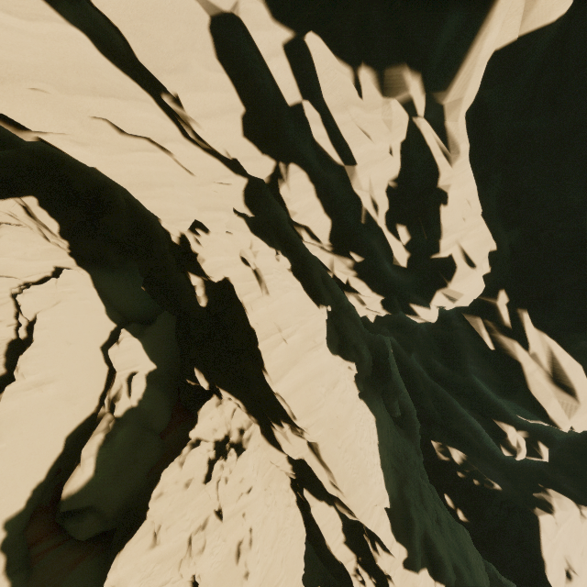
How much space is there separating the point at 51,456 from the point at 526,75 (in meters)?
22.5

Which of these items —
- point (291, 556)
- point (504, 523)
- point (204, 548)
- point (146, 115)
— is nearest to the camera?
point (146, 115)

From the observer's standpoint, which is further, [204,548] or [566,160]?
[566,160]

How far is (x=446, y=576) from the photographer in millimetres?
17203

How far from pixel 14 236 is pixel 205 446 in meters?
15.1

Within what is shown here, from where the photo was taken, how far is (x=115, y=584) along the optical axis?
888 centimetres

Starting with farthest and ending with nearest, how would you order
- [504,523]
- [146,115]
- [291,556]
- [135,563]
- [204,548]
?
1. [504,523]
2. [291,556]
3. [204,548]
4. [135,563]
5. [146,115]

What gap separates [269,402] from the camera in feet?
46.3

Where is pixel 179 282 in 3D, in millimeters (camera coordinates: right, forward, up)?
(-5772, 14836, 580)

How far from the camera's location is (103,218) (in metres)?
15.7

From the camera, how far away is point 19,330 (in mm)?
14008

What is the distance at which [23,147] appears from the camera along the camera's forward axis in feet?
40.5

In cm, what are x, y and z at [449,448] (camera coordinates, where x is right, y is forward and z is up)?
(998, 1873, -992)

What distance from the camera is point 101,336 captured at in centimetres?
1664

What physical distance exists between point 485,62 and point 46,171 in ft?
62.9

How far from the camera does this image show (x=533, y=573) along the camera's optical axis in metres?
14.3

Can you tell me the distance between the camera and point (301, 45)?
833 centimetres

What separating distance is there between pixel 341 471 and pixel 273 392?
6.04 metres

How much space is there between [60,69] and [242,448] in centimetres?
1460

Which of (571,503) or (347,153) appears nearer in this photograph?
(347,153)

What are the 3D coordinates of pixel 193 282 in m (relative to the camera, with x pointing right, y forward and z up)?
(-4.29, 12.66, 0.45)

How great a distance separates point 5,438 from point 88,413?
3.07 meters
